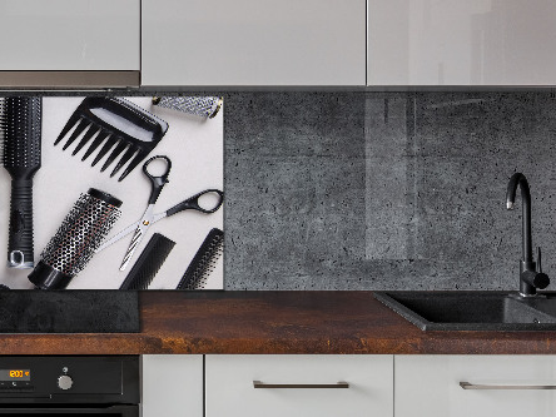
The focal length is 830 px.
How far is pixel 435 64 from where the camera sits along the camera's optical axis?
2.03 m

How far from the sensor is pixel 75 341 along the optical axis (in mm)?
1632

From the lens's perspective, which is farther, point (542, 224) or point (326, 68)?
point (542, 224)

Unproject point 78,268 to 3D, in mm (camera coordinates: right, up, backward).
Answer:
(-551, -167, -2241)

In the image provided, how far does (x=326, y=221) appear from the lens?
237 cm

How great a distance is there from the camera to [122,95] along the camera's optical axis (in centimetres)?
222

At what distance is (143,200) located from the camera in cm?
226

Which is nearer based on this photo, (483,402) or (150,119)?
(483,402)

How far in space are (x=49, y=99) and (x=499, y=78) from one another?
3.76 ft

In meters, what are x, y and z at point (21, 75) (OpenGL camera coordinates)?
(-0.60, 0.31, -1.87)

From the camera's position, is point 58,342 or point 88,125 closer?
point 58,342

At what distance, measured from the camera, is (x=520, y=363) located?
179cm

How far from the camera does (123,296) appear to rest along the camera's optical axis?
7.14ft

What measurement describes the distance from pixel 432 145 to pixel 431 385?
0.83m

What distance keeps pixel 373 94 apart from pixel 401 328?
2.58 ft

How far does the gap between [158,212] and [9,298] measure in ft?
1.54

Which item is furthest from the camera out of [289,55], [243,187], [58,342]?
[243,187]

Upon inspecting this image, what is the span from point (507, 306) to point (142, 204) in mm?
1009

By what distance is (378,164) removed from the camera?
7.82 feet

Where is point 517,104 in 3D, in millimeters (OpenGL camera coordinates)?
(654, 289, -2433)

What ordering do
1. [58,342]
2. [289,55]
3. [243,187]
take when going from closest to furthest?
1. [58,342]
2. [289,55]
3. [243,187]

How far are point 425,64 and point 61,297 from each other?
1.08m

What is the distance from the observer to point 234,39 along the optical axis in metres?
1.95
